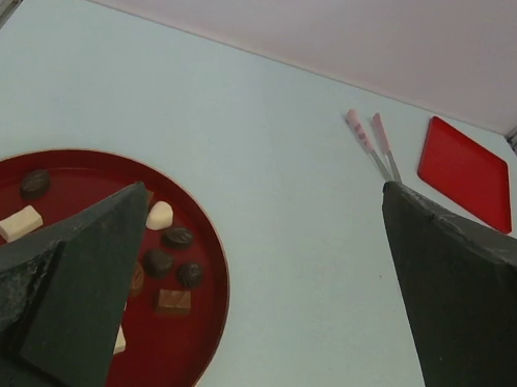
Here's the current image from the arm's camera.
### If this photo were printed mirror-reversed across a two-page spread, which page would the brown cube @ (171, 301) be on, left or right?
right

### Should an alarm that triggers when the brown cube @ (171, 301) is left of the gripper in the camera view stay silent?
no

